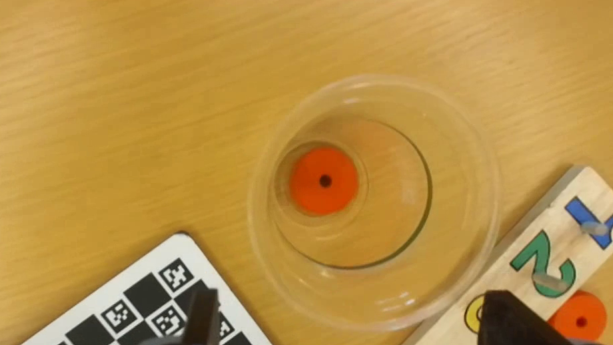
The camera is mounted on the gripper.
gripper opening for the orange disc at (324, 197) = 0.041 m
the wooden pegboard at (500, 279) / the orange disc at (324, 197) distance = 0.116 m
the orange disc at (324, 197) depth (from camera) = 0.280 m
